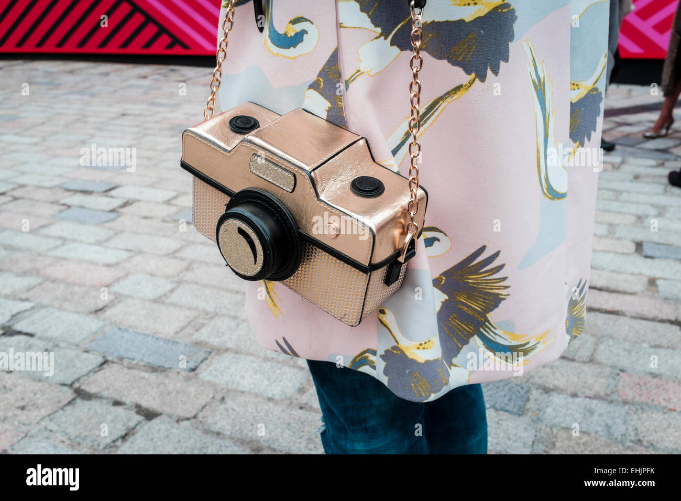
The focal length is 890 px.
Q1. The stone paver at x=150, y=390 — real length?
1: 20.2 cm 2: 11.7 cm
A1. 1

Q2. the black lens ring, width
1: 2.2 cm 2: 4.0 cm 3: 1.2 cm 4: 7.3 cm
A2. 4

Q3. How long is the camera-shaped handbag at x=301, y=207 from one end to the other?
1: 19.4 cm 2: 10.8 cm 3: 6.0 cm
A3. 1

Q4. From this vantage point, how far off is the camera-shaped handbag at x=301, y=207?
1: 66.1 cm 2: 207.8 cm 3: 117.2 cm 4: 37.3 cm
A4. 1

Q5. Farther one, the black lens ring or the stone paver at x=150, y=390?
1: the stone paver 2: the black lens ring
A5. 1

